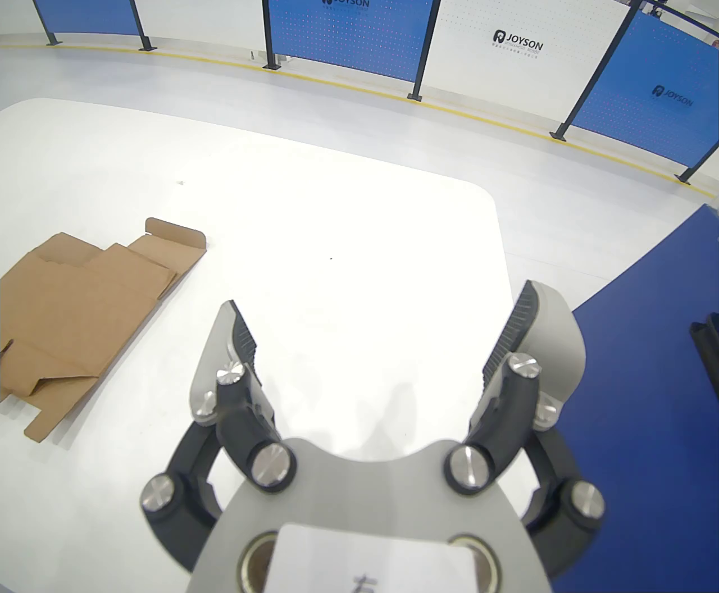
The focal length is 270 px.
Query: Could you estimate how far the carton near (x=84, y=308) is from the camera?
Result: 21.8 cm
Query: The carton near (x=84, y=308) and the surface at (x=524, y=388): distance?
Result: 33.3 cm
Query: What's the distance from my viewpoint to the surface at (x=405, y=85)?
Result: 258.3 cm
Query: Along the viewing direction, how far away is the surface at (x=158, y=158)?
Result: 39.3 cm
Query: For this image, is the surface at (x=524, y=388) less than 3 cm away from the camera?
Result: no
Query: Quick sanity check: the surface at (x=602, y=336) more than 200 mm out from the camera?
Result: yes
